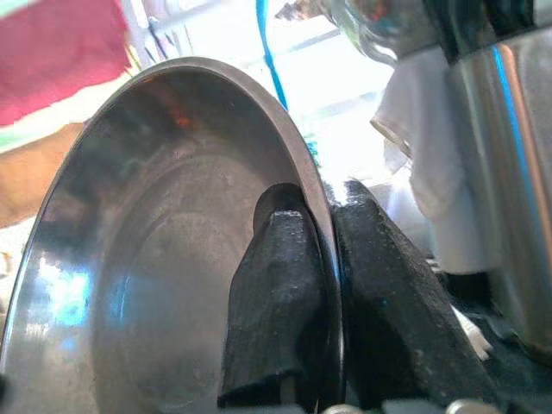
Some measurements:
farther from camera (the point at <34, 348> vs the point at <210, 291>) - The point at <34, 348>
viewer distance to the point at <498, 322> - 29.2 centimetres
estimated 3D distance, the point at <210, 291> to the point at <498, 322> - 27.5 centimetres
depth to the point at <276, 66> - 41.3 centimetres
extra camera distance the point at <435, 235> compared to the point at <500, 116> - 12.2 centimetres
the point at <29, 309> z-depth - 17.7 centimetres
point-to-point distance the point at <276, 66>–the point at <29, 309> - 34.7 centimetres
